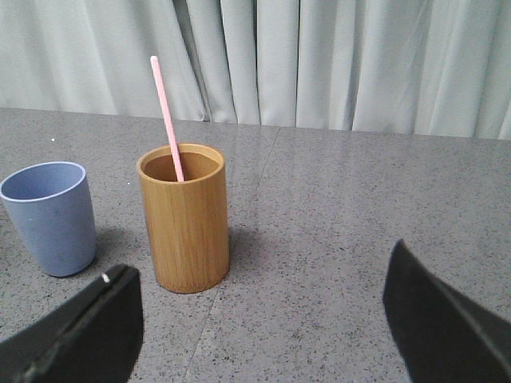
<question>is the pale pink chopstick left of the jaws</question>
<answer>Yep.</answer>
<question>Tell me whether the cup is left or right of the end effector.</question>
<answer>Left.</answer>
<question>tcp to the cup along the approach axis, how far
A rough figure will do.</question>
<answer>About 24 centimetres.</answer>
